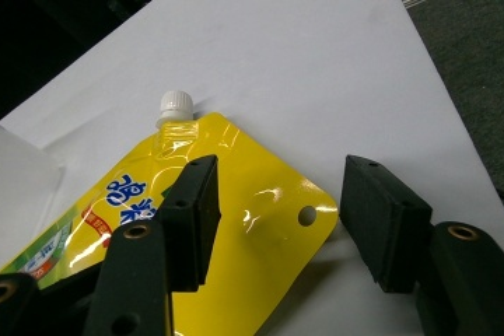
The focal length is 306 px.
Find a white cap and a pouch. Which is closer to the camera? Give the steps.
White cap: at (175, 104), depth: about 18.8 cm
Pouch: at (251, 231), depth: about 12.6 cm
Comparison: 12.6 < 18.8
Closer to the camera: pouch
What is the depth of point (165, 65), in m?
0.27
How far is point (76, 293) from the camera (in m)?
0.07
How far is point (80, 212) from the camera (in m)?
0.17
